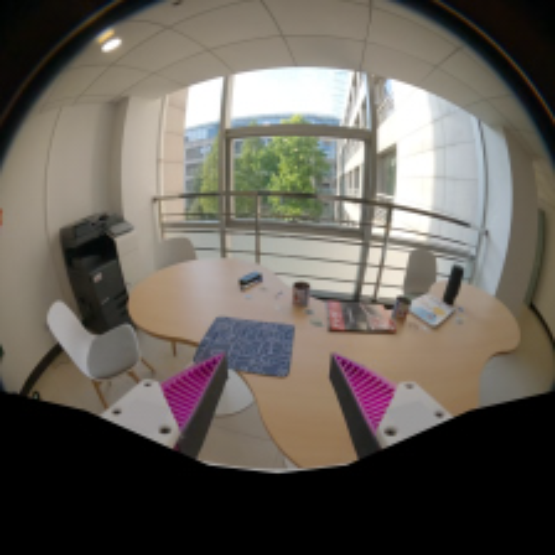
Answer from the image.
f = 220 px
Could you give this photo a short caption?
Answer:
A gripper faces a curvy wooden table in a bright office room with a big window.
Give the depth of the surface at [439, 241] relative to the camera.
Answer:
1.89 m
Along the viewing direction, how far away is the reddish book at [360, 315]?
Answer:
0.82 m
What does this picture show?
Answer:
It shows a fisheye view of an office room where a two-fingered gripper with magenta ridged pads points toward a table holding a patterned mat, mugs and books.
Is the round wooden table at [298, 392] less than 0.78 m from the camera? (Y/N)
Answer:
Y
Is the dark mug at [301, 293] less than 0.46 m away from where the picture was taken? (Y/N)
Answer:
N
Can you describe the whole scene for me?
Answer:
A light wooden table with a wavy outline stands in a room with pale chairs around it and a dark printer off to the left. On the table are a blue patterned mat, two mugs, a reddish book or magazine, a lighter book, a dark upright cylinder and a few small items. Behind it, a large window with metal railings looks out on green trees and pale buildings.
